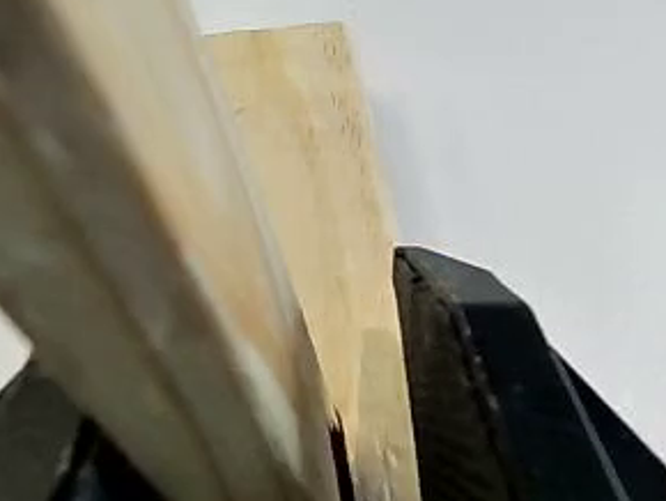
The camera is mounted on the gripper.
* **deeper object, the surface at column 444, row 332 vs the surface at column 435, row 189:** surface at column 435, row 189
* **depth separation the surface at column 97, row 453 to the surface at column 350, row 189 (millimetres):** 75
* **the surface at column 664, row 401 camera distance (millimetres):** 119
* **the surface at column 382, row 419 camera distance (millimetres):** 108
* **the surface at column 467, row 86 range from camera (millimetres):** 172
